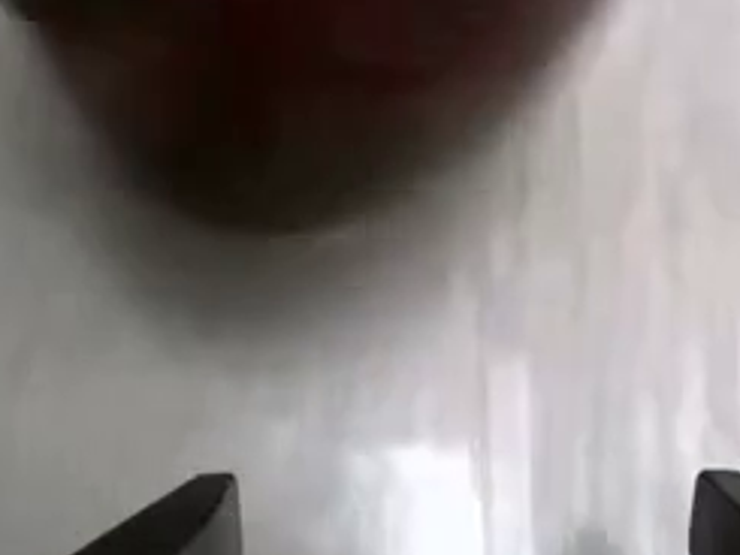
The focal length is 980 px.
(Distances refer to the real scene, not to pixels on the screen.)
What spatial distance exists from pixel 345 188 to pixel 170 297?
31mm

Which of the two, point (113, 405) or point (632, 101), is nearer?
point (113, 405)

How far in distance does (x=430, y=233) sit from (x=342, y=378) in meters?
0.027

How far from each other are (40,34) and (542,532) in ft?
0.354

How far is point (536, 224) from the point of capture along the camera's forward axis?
0.153 metres

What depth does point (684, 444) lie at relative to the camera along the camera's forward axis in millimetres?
141

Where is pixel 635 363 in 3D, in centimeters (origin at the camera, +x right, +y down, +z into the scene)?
(4.0, 1.3, 14.5)

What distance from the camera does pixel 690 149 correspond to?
6.30 inches

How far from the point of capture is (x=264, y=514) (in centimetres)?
13.2

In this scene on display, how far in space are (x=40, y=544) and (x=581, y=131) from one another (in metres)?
0.102

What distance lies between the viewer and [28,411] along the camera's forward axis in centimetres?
13.5

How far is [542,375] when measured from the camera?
0.143m

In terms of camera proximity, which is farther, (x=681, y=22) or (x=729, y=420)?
(x=681, y=22)

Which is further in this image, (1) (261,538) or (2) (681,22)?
(2) (681,22)

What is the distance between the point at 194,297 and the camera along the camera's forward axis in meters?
0.143

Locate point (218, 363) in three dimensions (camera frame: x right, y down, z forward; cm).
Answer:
(-2.2, 1.2, 14.0)

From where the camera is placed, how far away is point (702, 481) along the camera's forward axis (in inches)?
4.07

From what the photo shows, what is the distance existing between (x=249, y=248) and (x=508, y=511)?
0.054 m

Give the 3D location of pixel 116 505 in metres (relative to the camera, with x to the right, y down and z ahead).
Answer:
(-0.034, 0.031, 0.131)

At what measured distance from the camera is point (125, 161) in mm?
150

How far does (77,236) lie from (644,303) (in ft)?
0.280
